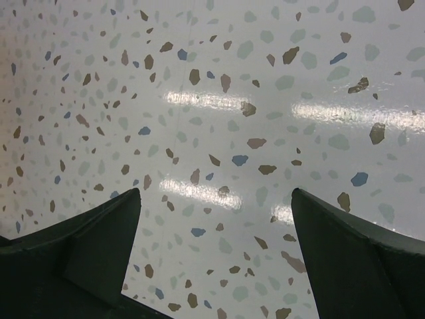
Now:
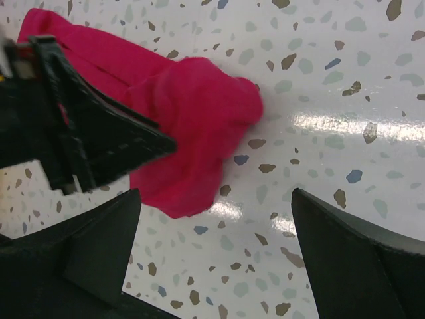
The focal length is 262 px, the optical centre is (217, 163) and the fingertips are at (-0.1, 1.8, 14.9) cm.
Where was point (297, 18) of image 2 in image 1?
[300, 8]
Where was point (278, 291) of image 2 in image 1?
[278, 296]
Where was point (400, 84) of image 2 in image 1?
[410, 81]
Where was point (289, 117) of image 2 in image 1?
[291, 115]
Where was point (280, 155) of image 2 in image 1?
[281, 155]
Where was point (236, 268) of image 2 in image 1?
[235, 272]
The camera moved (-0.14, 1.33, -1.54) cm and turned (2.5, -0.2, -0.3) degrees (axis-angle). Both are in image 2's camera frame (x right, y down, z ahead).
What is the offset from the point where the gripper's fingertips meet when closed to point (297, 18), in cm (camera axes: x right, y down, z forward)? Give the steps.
Match in image 1: (300, 8)
Lens distortion: small
Without the rotation = (300, 8) rotated by (-2.5, 0.2, 0.3) degrees = (300, 23)
Parallax in y = 23 − 18 = 5 px, too small to triangulate
Depth ≈ 28.2 cm
Right of the camera ≈ 8.7 cm
Down from the camera ≈ -15.8 cm
Offset = (right, down, depth) − fingertips = (8.7, -15.8, 28.2) − (-0.1, 1.8, 14.9) = (8.8, -17.6, 13.3) cm
Between the fingers? no
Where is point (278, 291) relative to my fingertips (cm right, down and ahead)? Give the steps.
Match in image 1: (278, 296)
Lens distortion: small
Without the rotation = (278, 296) rotated by (-2.5, 0.2, 0.3) degrees = (280, 311)
Parallax in y = 311 − 291 = 20 px
Pixels from centre = 311 − 163 = 148 px
Depth = (focal length × move down − pixels from centre × move ahead) / parallax = (262 × 1.33 − 148 × (-1.54)) / 20 = (348.46 − (-227.92)) / 20 = 576.38 / 20 = 28.8 cm
Right of the camera = (x − centre x) × depth / focal length = (278 − 217) × 28.8 / 262 = 6.7 cm
Down from the camera = (y − centre y) × depth / focal length = (291 − 163) × 28.8 / 262 = 14.1 cm
Offset = (right, down, depth) − fingertips = (6.7, 14.1, 28.8) − (-0.1, 1.8, 14.9) = (6.8, 12.3, 13.9) cm
Between the fingers? no
